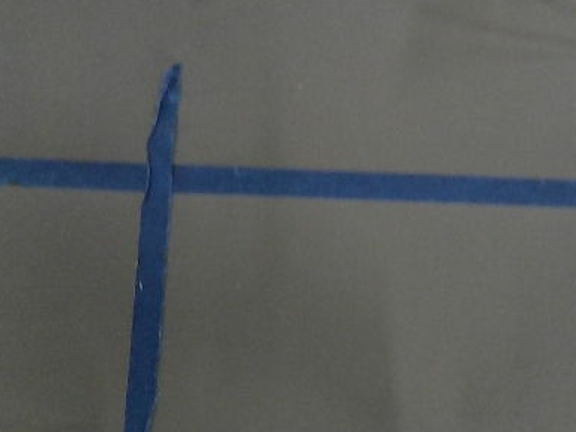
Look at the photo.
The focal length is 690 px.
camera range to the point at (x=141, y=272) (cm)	23
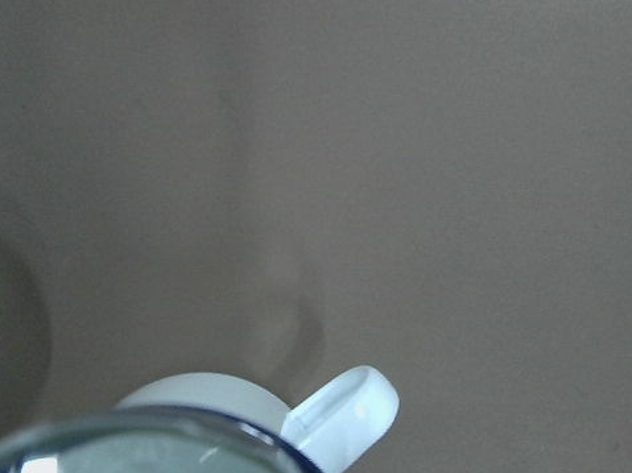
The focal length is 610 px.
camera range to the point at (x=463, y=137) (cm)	25
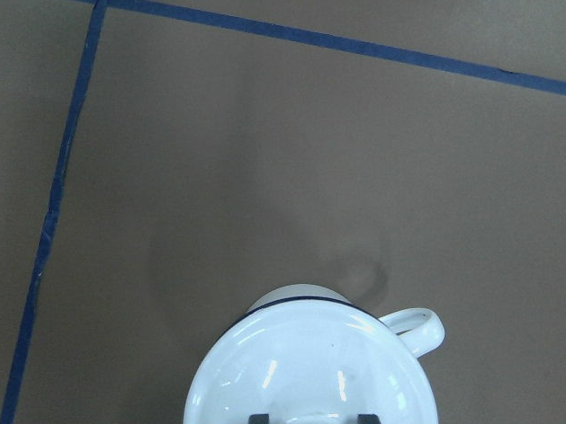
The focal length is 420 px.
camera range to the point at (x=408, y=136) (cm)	30
